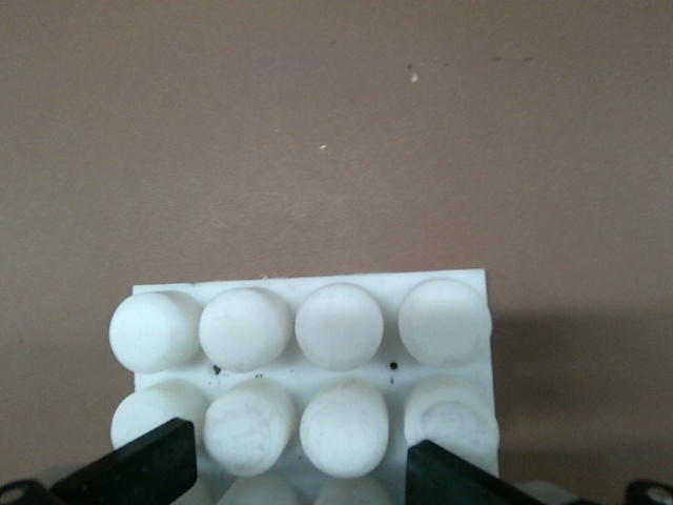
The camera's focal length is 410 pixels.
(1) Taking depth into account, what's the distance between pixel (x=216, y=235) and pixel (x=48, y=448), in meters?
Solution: 0.108
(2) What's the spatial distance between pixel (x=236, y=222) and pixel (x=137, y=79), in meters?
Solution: 0.075
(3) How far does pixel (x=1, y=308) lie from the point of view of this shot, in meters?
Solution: 0.167
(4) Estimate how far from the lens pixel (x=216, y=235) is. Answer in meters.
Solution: 0.157
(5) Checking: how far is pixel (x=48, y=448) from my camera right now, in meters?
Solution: 0.159
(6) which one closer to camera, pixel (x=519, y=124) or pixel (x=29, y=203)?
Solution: pixel (x=519, y=124)
